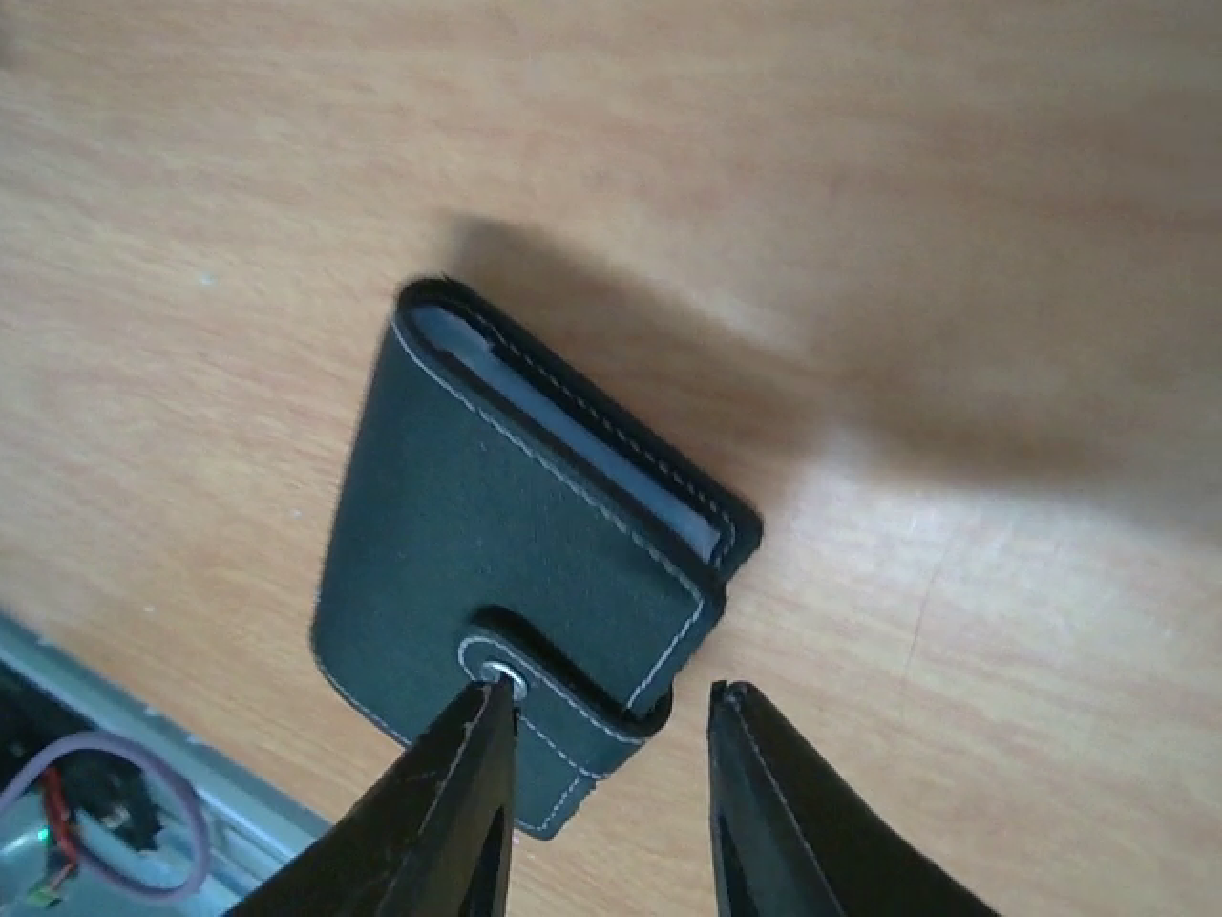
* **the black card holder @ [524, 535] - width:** 7.1 centimeters.
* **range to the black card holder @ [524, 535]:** 12.1 centimeters.
